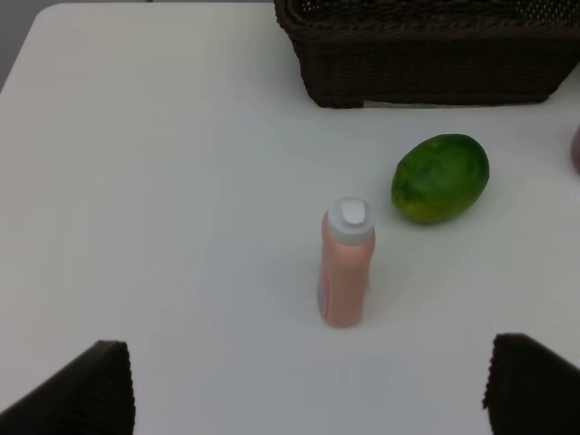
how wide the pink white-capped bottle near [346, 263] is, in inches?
1.2
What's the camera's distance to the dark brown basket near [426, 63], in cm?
48.9
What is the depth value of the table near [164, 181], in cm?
48.5
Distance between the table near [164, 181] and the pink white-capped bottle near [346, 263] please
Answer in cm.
21.9
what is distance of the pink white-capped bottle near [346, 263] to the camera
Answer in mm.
330
